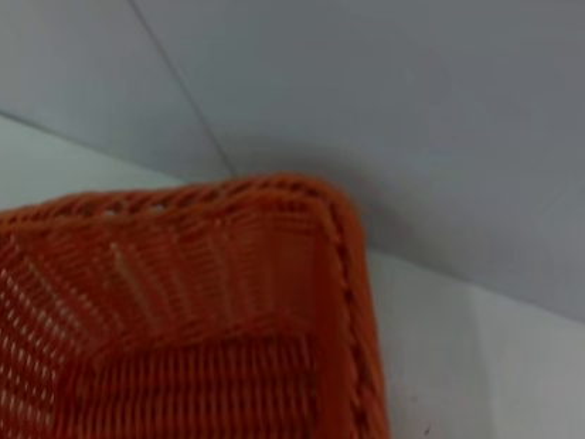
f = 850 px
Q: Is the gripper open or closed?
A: I can't tell, because the gripper isn't visible in the photo.
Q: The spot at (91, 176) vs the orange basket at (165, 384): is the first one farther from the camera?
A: Yes
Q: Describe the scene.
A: An orange-red woven basket sits on a pale surface, with only part of it in view at the lower left. Behind it is a plain light grey panel or wall with a thin dark seam. The image is somewhat blurry.
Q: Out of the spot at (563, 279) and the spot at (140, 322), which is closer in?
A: The spot at (563, 279)
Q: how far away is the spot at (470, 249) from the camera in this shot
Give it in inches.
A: Around 14.6in
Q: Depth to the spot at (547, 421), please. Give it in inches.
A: Around 14.1in
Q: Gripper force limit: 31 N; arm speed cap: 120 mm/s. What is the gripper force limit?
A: The gripper force limit is 31 N.
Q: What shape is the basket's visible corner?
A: The visible corner is rounded.
